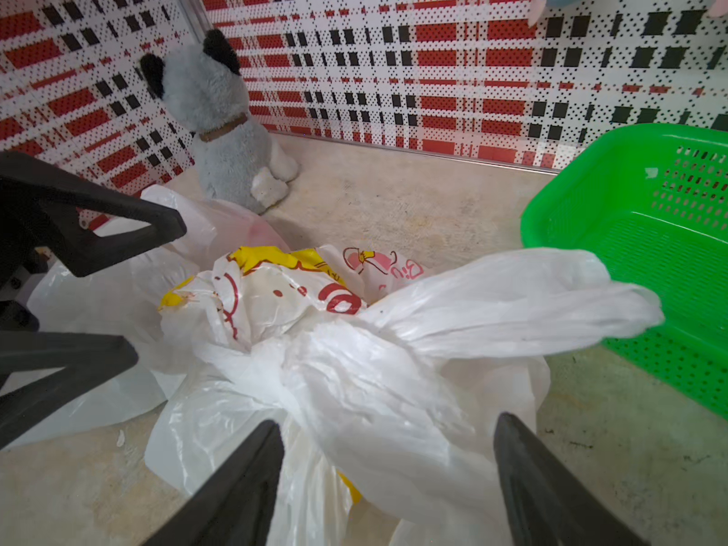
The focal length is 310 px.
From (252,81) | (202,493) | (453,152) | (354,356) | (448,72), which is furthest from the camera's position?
(252,81)

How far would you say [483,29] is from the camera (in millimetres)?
433

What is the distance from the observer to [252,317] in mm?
179

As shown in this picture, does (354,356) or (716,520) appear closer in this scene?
(354,356)

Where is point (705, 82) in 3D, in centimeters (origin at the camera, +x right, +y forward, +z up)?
(41.8, 34.2, 21.7)

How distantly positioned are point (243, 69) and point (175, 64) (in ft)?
1.18

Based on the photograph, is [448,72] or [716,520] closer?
[716,520]

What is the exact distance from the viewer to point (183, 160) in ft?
2.42

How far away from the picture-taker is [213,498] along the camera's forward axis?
0.07m

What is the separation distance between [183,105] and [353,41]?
0.31 metres

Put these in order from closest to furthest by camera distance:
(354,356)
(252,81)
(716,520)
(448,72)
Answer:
(354,356) < (716,520) < (448,72) < (252,81)

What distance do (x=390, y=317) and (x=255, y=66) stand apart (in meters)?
0.79

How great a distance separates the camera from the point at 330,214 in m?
0.52

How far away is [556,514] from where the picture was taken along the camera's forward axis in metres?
0.06

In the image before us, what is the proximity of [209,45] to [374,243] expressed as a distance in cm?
34.2

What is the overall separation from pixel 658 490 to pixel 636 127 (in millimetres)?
346

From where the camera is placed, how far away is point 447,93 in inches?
20.60

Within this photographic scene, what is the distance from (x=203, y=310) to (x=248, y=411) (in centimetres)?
6.2

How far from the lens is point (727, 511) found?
0.632 ft

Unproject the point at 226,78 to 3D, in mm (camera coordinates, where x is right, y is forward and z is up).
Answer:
(-198, 456, 265)

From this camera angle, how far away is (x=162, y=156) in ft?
2.31

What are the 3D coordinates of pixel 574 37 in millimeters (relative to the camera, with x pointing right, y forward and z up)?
(281, 384, 291)

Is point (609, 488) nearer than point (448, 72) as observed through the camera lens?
Yes
